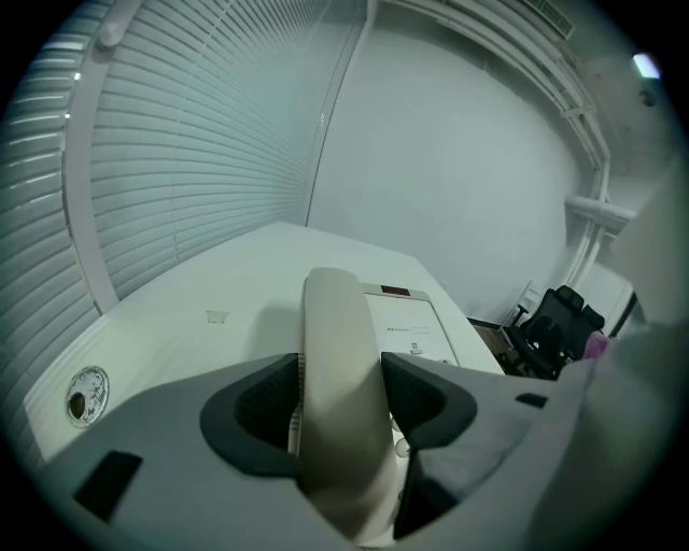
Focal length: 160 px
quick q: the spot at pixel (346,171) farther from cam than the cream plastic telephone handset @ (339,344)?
Yes
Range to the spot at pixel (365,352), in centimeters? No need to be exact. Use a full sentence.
The camera sees the spot at pixel (365,352) at a depth of 9 cm.
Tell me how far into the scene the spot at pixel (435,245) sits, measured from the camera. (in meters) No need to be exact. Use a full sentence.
The range from the camera to the spot at pixel (435,245) is 1.17 m.
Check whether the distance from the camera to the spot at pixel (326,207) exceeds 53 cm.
Yes
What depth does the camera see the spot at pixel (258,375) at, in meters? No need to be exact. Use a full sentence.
The z-distance from the camera to the spot at pixel (258,375) is 0.06 m.
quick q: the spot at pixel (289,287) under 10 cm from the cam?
No
